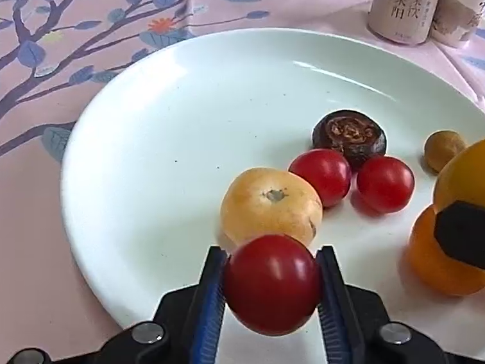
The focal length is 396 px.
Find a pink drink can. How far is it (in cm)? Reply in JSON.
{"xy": [405, 3], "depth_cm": 34.0}
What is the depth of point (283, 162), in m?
0.23
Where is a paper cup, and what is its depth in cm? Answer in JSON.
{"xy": [465, 10], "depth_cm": 34.7}
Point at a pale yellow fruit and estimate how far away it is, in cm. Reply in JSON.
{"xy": [270, 204], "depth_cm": 16.1}
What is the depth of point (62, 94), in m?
0.26
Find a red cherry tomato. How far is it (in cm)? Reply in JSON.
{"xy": [273, 284], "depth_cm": 10.3}
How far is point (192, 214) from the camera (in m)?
0.19
